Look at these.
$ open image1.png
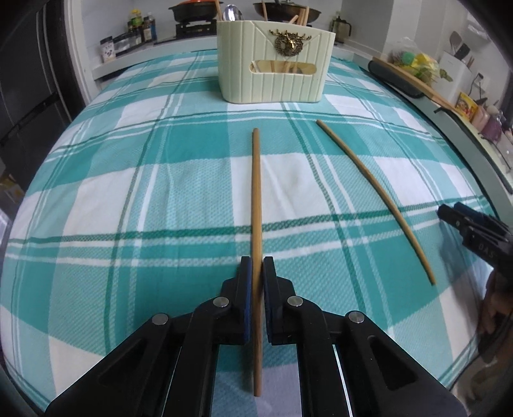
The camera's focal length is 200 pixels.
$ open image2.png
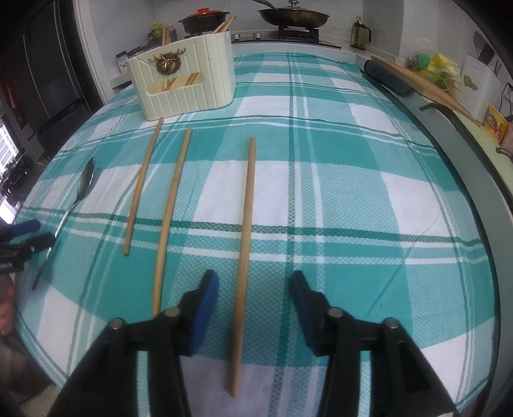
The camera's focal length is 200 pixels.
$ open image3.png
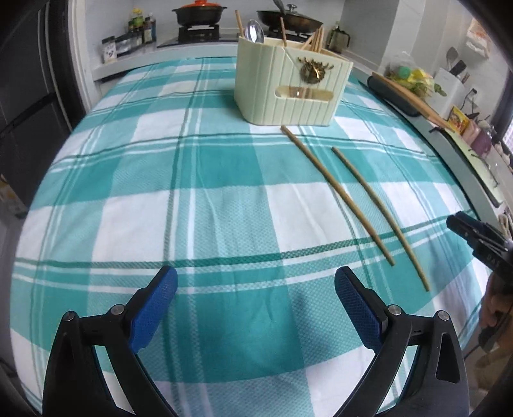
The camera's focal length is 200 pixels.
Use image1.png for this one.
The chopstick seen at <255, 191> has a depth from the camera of 15.7 centimetres.
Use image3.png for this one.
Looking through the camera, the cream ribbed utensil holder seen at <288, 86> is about 22.2 centimetres away.
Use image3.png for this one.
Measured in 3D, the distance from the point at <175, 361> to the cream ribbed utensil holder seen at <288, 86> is 31.4 centimetres.
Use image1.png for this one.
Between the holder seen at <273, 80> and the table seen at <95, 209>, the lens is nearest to the table.
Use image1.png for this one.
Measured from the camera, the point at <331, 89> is 31.4 centimetres away.
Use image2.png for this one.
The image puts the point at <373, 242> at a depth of 13.2 centimetres.
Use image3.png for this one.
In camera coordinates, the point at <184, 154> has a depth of 21.8 centimetres.
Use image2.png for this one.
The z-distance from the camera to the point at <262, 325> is 10.9 centimetres.
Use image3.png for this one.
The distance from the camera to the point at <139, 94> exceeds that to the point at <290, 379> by 22.1 centimetres.
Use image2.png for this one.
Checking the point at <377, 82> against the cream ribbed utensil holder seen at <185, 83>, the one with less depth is the cream ribbed utensil holder seen at <185, 83>.
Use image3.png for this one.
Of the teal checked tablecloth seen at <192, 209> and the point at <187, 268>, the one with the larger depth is the teal checked tablecloth seen at <192, 209>.
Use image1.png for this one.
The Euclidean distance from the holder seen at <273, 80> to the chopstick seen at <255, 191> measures 17.6 centimetres.
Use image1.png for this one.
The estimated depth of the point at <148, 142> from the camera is 19.3 centimetres.
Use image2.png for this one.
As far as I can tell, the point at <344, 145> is 19.6 centimetres from the camera.
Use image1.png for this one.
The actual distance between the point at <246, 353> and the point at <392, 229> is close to 15.1 centimetres.
